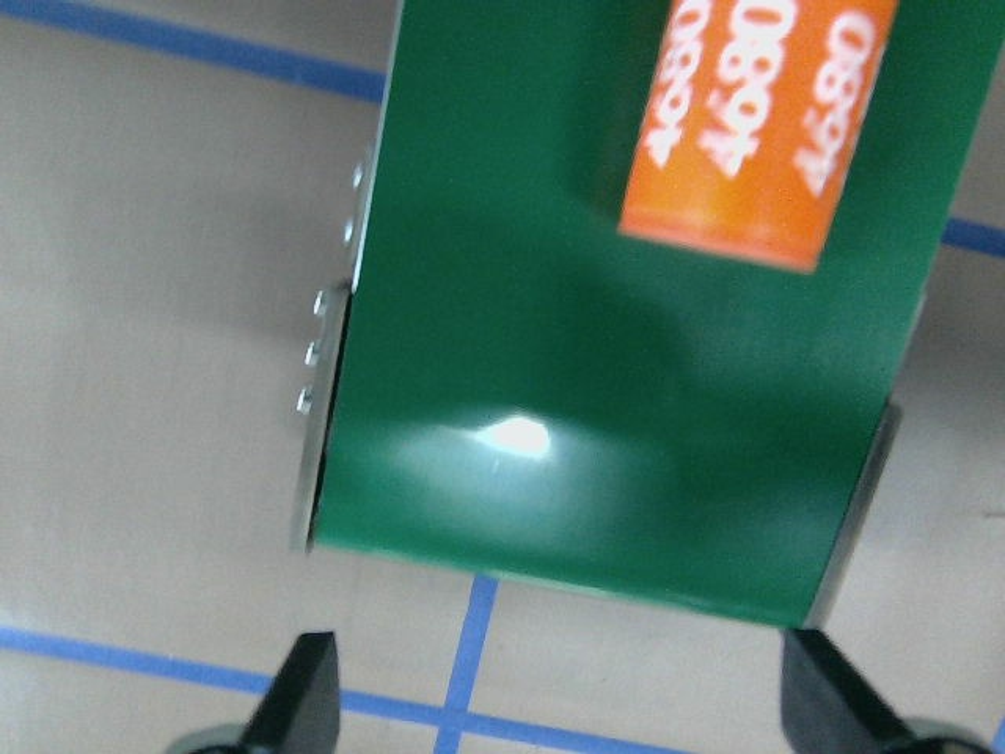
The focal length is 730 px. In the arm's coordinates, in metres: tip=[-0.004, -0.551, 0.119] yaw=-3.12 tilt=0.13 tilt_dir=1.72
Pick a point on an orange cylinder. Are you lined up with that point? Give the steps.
Orange cylinder: at (762, 85)
Where the gripper would land: (546, 535)
Offset right in the image ≈ 0.047 m
Offset up in the image ≈ 0.119 m
Image right, in the arm's axes = (cos(yaw), sin(yaw)) = (cos(-3.12), sin(-3.12)) = (-1.000, -0.022)
Image up, in the arm's axes = (-sin(yaw), cos(yaw)) = (0.022, -1.000)
Move = offset right * image right + offset up * image up = 0.047 * (-1.000, -0.022) + 0.119 * (0.022, -1.000) = (-0.044, -0.120) m
New position = tip + move = (-0.004, -0.551) + (-0.044, -0.120) = (-0.048, -0.671) m
Distance to move = sqrt((-0.044)^2 + (-0.120)^2) = 0.128 m
Lined up (within 0.02 m)? 0.128 >= 0.02, so no
